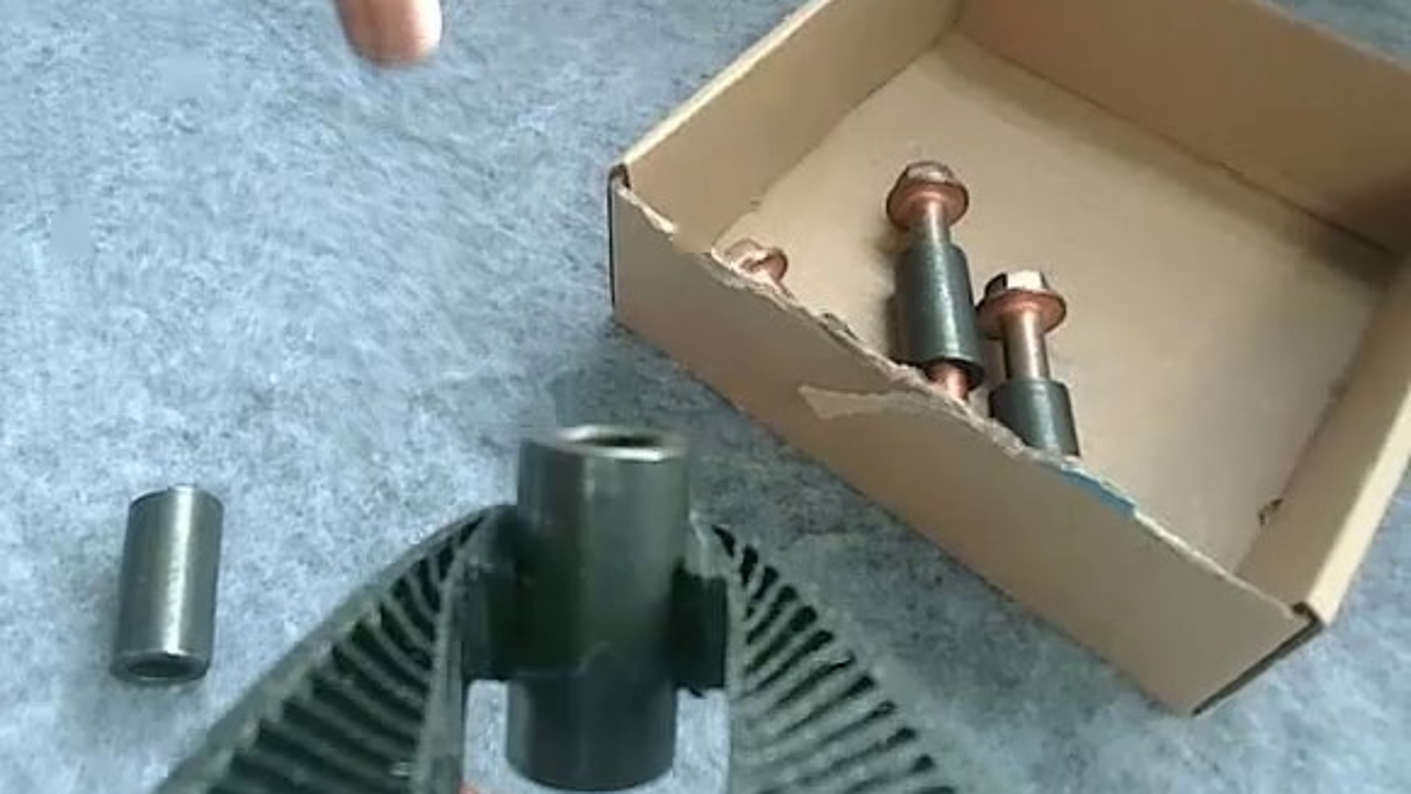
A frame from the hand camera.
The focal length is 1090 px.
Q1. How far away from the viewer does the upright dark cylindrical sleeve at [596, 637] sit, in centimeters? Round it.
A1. Approximately 11 centimeters.

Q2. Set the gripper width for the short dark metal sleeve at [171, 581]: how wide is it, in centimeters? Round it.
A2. Maybe 2 centimeters.

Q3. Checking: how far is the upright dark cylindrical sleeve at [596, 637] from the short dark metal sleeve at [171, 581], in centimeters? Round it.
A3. Roughly 13 centimeters in a straight line.

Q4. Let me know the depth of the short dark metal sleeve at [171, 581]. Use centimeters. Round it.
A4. Somewhere near 21 centimeters.

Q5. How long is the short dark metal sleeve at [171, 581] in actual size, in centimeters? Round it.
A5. My estimate is 4 centimeters.

